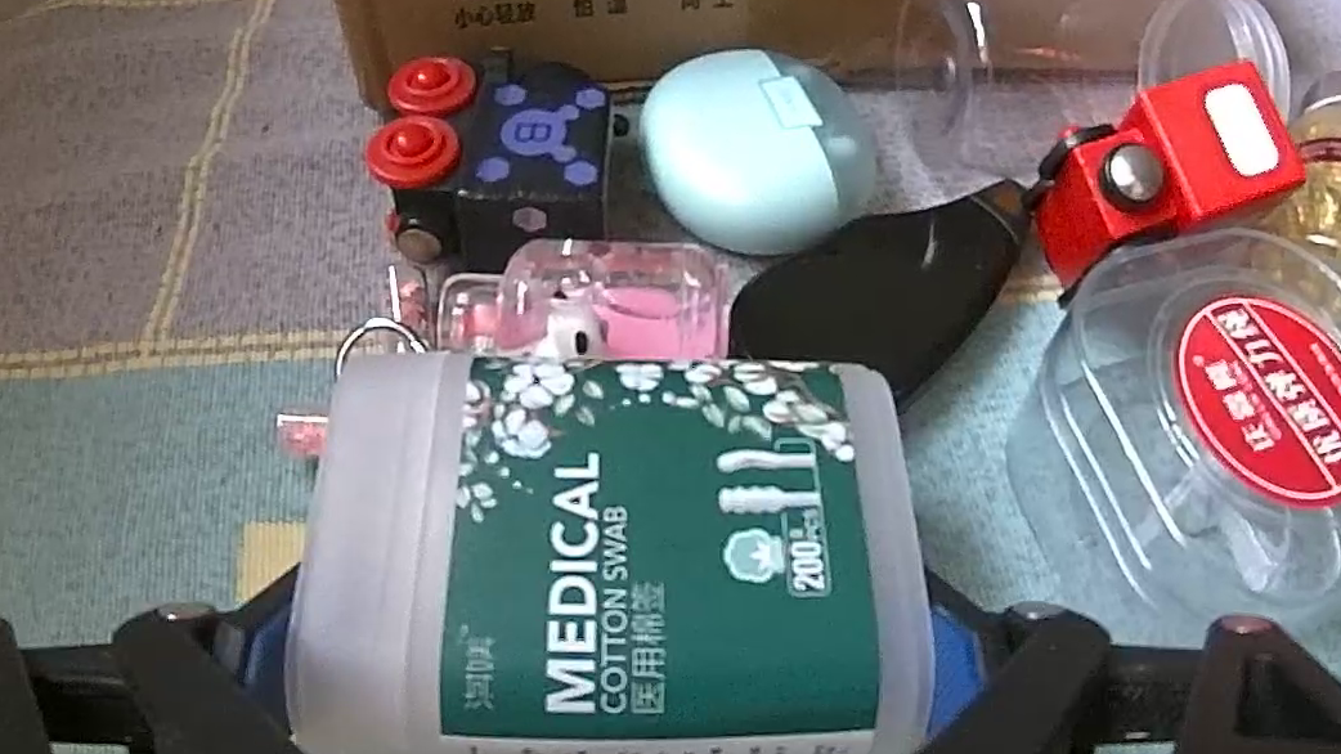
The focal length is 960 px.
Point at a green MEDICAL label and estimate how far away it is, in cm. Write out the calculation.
Pixel: (658, 569)
Opposite edges: (451, 548), (867, 554)
Apparent size = √((867 − 451)² + (554 − 548)²) = 416 px
Actual size ≈ 5.3 cm
Distance from the camera = focal length × actual size ÷ apparent size = 960 × 5.3 ÷ 416 = 12.2 cm
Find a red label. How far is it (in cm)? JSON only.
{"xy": [1279, 400], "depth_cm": 13.1}
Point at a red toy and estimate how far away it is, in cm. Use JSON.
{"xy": [1201, 151], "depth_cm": 15.2}
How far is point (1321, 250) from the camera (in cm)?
15.4
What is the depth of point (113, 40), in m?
0.267
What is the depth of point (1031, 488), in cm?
16.1
